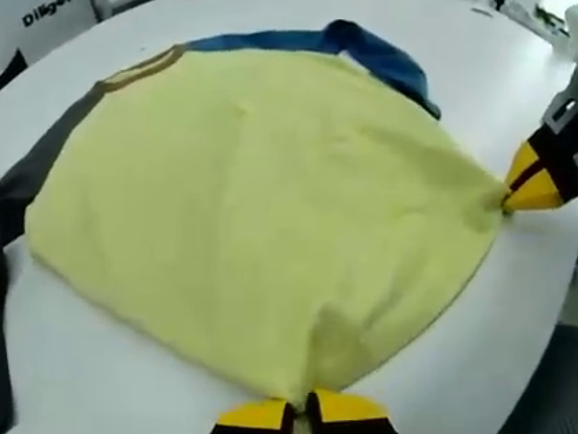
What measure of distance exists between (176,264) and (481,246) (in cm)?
19.5

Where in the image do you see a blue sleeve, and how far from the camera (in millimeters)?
[378,54], 302 millimeters

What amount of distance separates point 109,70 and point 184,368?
438 mm

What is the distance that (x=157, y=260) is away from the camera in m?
0.160

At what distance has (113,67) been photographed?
349 mm

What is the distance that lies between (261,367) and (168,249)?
90 mm

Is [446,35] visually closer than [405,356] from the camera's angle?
No

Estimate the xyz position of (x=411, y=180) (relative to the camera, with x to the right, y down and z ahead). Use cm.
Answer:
(8.6, -2.8, 19.4)

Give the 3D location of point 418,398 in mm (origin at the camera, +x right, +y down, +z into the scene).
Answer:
(67, 90, 117)

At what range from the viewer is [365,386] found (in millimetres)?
123

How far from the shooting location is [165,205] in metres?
0.182

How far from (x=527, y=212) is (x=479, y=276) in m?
0.096

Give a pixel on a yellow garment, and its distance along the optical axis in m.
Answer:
[260, 206], 0.180 m

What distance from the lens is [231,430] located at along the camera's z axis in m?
0.068

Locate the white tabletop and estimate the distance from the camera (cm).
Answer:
(124, 412), 11.1 cm

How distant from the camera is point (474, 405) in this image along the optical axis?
0.111 m

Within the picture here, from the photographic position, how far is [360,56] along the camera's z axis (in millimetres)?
314

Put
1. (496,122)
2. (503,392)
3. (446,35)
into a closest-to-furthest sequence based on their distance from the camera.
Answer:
(503,392) → (496,122) → (446,35)

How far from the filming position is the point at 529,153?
0.509 feet

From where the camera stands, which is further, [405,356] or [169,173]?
[169,173]
